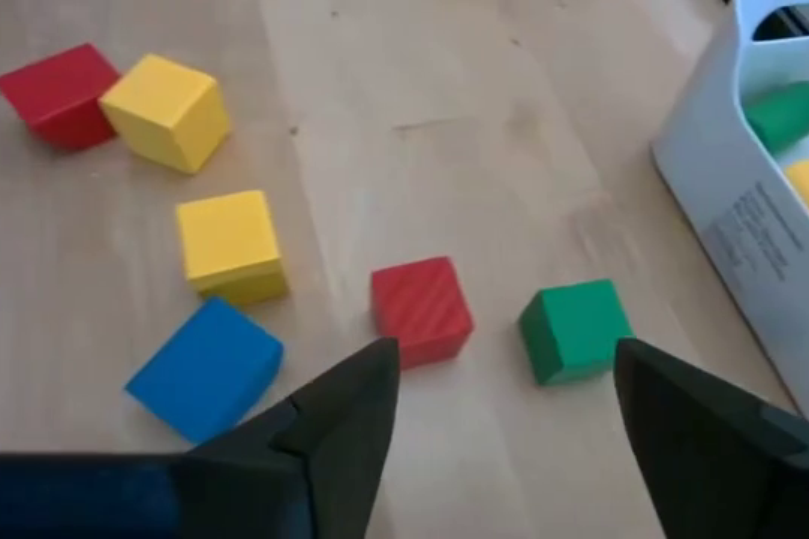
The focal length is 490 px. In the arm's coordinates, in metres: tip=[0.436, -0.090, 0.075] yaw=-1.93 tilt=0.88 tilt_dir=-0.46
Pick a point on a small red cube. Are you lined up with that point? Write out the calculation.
Small red cube: at (421, 312)
Spot straight below the gripper: (460, 428)
Error right in the picture: about -0.018 m
Error up in the picture: about 0.031 m
Picture right, in the arm's axes = (cos(yaw), sin(yaw)) = (cos(-1.93), sin(-1.93)) = (-0.352, -0.936)
Picture up, in the arm's axes = (-sin(yaw), cos(yaw)) = (0.936, -0.352)
Move = error right * picture right + error up * picture up = -0.018 * (-0.352, -0.936) + 0.031 * (0.936, -0.352) = (0.035, 0.006) m
Target = tip + move = (0.436, -0.090) + (0.035, 0.006) = (0.471, -0.084) m
Length of the move = sqrt(0.035^2 + 0.006^2) = 0.036 m
Lined up (within 0.02 m)? 0.036 >= 0.02, so no
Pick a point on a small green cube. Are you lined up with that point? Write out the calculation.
Small green cube: at (573, 330)
Spot straight below the gripper: (460, 428)
Error right in the picture: about 0.036 m
Error up in the picture: about 0.029 m
Picture right, in the arm's axes = (cos(yaw), sin(yaw)) = (cos(-1.93), sin(-1.93)) = (-0.352, -0.936)
Picture up, in the arm's axes = (-sin(yaw), cos(yaw)) = (0.936, -0.352)
Move = error right * picture right + error up * picture up = 0.036 * (-0.352, -0.936) + 0.029 * (0.936, -0.352) = (0.014, -0.044) m
Target = tip + move = (0.436, -0.090) + (0.014, -0.044) = (0.450, -0.134) m
Length of the move = sqrt(0.014^2 + (-0.044)^2) = 0.046 m
Lined up (within 0.02 m)? 0.046 >= 0.02, so no
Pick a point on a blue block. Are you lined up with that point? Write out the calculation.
Blue block: at (204, 369)
Spot straight below the gripper: (460, 428)
Error right in the picture: about -0.085 m
Error up in the picture: about 0.010 m
Picture right, in the arm's axes = (cos(yaw), sin(yaw)) = (cos(-1.93), sin(-1.93)) = (-0.352, -0.936)
Picture up, in the arm's axes = (-sin(yaw), cos(yaw)) = (0.936, -0.352)
Move = error right * picture right + error up * picture up = -0.085 * (-0.352, -0.936) + 0.010 * (0.936, -0.352) = (0.039, 0.076) m
Target = tip + move = (0.436, -0.090) + (0.039, 0.076) = (0.475, -0.014) m
Length of the move = sqrt(0.039^2 + 0.076^2) = 0.085 m
Lined up (within 0.02 m)? 0.085 >= 0.02, so no
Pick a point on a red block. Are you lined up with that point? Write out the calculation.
Red block: at (60, 92)
Spot straight below the gripper: (460, 428)
Error right in the picture: about -0.162 m
Error up in the picture: about 0.116 m
Picture right, in the arm's axes = (cos(yaw), sin(yaw)) = (cos(-1.93), sin(-1.93)) = (-0.352, -0.936)
Picture up, in the arm's axes = (-sin(yaw), cos(yaw)) = (0.936, -0.352)
Move = error right * picture right + error up * picture up = -0.162 * (-0.352, -0.936) + 0.116 * (0.936, -0.352) = (0.166, 0.111) m
Target = tip + move = (0.436, -0.090) + (0.166, 0.111) = (0.602, 0.021) m
Length of the move = sqrt(0.166^2 + 0.111^2) = 0.200 m
Lined up (within 0.02 m)? 0.200 >= 0.02, so no
